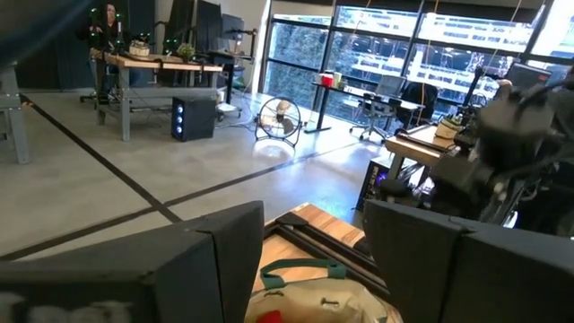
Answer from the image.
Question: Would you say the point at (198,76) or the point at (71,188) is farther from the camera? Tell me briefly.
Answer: The point at (198,76) is further away.

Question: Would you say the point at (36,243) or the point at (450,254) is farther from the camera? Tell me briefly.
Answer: The point at (36,243) is further away.

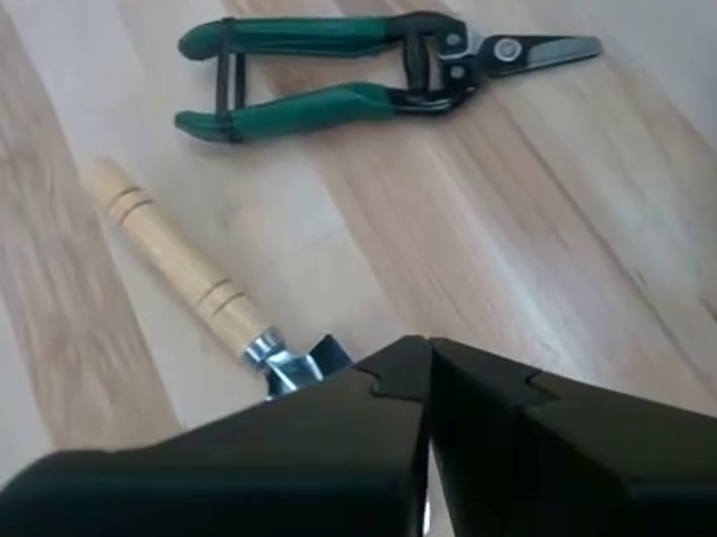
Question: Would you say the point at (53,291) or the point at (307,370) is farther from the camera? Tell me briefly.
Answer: The point at (53,291) is further away.

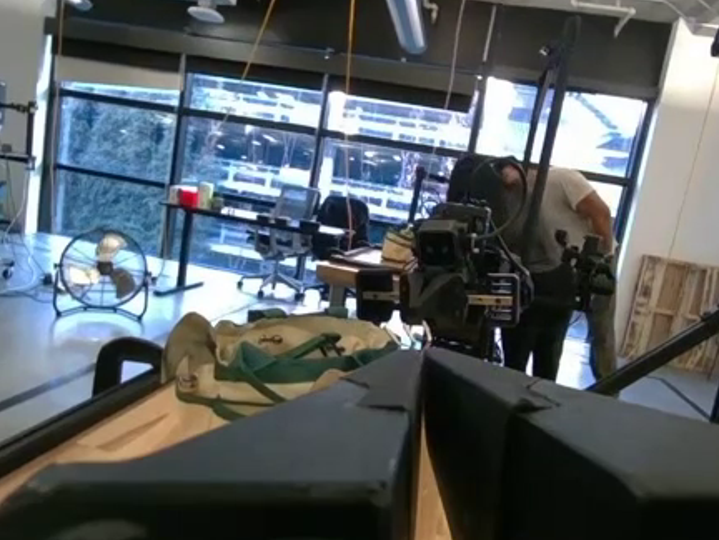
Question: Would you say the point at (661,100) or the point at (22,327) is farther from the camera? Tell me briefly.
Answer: The point at (661,100) is further away.

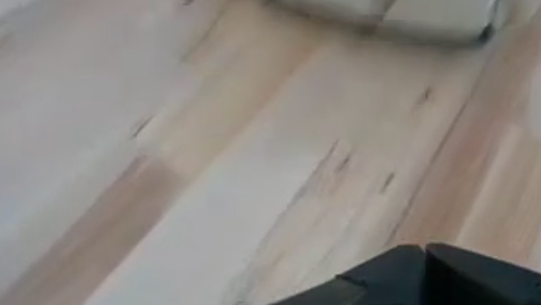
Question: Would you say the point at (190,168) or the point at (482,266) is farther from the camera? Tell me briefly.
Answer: The point at (190,168) is further away.

